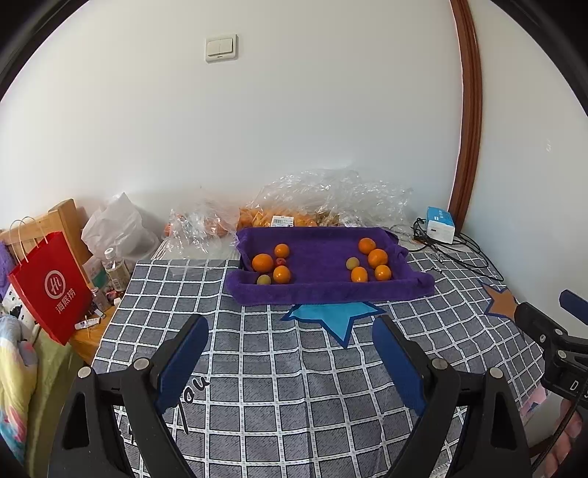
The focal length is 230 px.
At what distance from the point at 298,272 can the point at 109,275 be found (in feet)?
1.584

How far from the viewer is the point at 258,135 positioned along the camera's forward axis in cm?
55.0

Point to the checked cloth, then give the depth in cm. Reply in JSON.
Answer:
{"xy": [294, 368], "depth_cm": 26.9}

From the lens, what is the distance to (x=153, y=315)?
0.327 meters

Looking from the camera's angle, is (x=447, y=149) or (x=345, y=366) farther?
(x=447, y=149)

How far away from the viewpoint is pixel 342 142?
572mm

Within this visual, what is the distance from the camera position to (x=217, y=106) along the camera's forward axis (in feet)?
1.621

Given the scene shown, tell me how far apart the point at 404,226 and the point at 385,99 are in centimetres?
38.3

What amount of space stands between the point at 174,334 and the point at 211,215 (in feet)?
0.981

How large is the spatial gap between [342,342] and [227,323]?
6.92 inches

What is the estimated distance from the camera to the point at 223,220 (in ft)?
1.651

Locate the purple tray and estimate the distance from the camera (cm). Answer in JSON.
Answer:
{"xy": [331, 291], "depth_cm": 36.0}

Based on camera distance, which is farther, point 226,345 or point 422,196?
point 422,196

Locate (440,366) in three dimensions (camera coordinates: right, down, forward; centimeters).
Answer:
(5.7, 4.3, 6.5)

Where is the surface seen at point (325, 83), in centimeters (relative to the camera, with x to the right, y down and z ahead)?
(9.5, -46.3, 47.8)

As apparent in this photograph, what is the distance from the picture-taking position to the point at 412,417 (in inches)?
7.65

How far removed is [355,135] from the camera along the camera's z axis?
22.11 inches

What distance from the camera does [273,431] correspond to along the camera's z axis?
197 mm

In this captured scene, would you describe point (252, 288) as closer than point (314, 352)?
No
